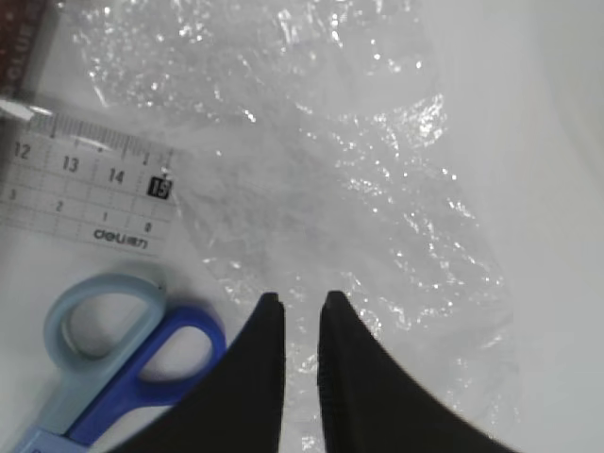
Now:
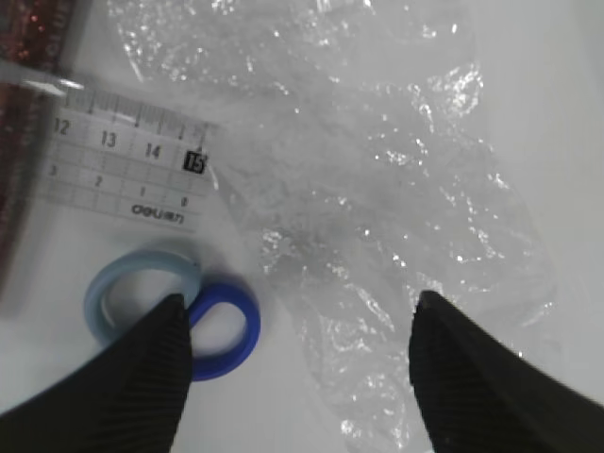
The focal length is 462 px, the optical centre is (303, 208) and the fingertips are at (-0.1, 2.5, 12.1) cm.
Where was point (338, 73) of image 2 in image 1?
[306, 102]
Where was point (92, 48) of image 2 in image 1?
[55, 72]
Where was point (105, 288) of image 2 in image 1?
[66, 311]
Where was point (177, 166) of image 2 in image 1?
[142, 191]
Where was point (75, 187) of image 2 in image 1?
[36, 211]
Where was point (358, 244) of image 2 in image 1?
[321, 271]
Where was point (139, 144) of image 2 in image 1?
[102, 169]
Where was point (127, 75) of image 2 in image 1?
[92, 101]
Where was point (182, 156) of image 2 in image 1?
[146, 181]
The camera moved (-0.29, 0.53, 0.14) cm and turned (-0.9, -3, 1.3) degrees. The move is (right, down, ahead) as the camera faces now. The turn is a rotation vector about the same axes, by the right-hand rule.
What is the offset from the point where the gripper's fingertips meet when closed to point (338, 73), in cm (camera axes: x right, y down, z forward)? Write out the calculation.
Match in image 1: (306, 102)
Lens distortion: small
Without the rotation = (306, 102) rotated by (0.9, 3, -1.3) degrees = (328, 94)
Disparity in y = 94 - 73 = 21 px
Pixels from centre = 94 - 208 = -114 px
Depth = (focal length * move down - pixels from centre * move ahead) / disparity = (462 * 0.53 - (-114) * 0.14) / 21 = (244.86 - (-15.96)) / 21 = 260.82 / 21 = 12.4 cm
Right of the camera = (x - centre x) * depth / focal length = (338 - 303) * 12.4 / 462 = 0.9 cm
Down from the camera = (y - centre y) * depth / focal length = (73 - 208) * 12.4 / 462 = -3.6 cm
Offset = (right, down, depth) - fingertips = (0.9, -3.6, 12.4) - (-0.1, 2.5, 12.1) = (1.0, -6.1, 0.3) cm
Between the fingers? no
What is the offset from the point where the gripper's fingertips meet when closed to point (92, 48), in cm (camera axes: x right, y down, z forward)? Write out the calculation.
Match in image 1: (55, 72)
Lens distortion: small
Without the rotation = (55, 72) rotated by (0.9, 3, -1.3) degrees = (81, 73)
Disparity in y = 73 - 48 = 25 px
Pixels from centre = 73 - 208 = -135 px
Depth = (focal length * move down - pixels from centre * move ahead) / disparity = (462 * 0.53 - (-135) * 0.14) / 25 = (244.86 - (-18.9)) / 25 = 263.76 / 25 = 10.6 cm
Right of the camera = (x - centre x) * depth / focal length = (92 - 303) * 10.6 / 462 = -4.8 cm
Down from the camera = (y - centre y) * depth / focal length = (48 - 208) * 10.6 / 462 = -3.7 cm
Offset = (right, down, depth) - fingertips = (-4.8, -3.7, 10.6) - (-0.1, 2.5, 12.1) = (-4.7, -6.2, -1.5) cm
Between the fingers? no
